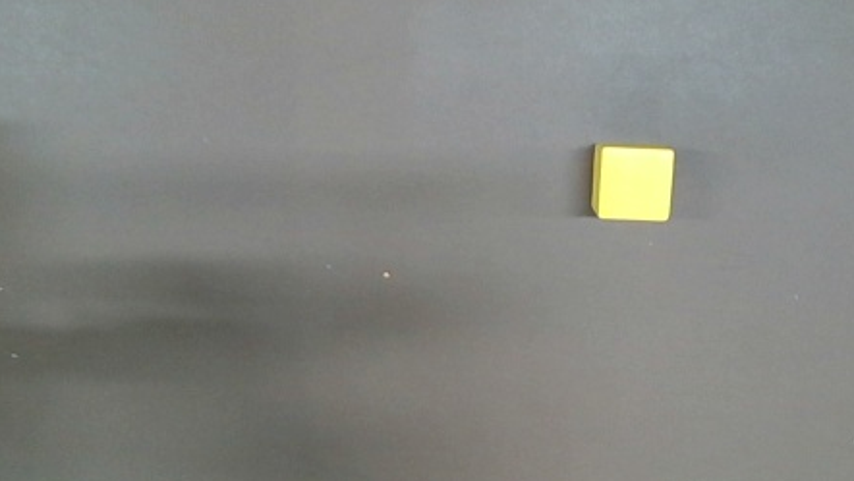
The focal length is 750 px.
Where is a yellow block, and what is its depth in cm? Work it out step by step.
Location: (634, 176)
Opposite edges: (594, 181), (672, 184)
Size in the image = sqrt((672 - 594)**2 + (184 - 181)**2) = 78 px
Actual size ~ 5.2 cm
Depth = focal length * actual size / size in the image = 750 * 5.2 / 78 = 50.0 cm
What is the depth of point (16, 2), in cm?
55.0
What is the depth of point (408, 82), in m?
0.553
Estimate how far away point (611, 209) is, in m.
0.516
